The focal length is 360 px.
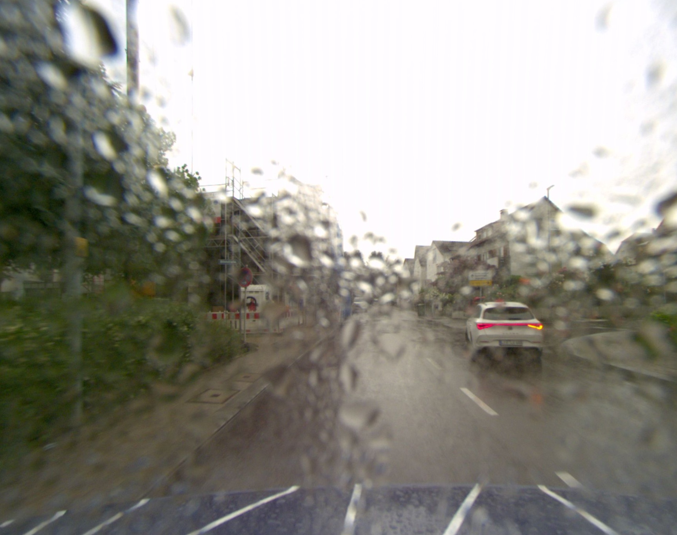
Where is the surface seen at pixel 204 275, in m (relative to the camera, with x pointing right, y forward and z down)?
(-6.55, 18.20, 0.47)

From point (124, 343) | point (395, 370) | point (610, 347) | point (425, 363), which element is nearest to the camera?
point (124, 343)

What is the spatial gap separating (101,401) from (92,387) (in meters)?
0.38

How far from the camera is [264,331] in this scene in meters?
15.1

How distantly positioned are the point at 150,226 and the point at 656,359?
11977 mm

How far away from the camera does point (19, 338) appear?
3.71 meters

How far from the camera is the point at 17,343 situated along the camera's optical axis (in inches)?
142

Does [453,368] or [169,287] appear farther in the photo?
[169,287]

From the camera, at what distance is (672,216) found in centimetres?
3200

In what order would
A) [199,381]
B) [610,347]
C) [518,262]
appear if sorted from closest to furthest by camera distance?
[199,381], [610,347], [518,262]

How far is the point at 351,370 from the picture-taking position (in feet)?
26.9

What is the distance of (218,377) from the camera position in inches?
299

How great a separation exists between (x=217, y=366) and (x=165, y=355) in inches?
100

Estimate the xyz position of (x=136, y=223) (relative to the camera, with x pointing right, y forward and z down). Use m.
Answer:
(-4.20, 7.89, -0.88)

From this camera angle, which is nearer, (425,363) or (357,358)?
(425,363)

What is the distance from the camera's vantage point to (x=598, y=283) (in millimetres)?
21928

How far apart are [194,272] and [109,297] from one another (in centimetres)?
1039

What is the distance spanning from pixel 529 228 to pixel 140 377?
3624cm

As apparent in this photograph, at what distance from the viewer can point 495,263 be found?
3378 centimetres

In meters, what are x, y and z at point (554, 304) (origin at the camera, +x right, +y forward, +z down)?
(13.58, 21.41, 2.31)

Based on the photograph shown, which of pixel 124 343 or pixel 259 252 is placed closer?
pixel 124 343

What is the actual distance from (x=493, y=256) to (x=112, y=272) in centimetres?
3445

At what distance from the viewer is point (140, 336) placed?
17.3 feet
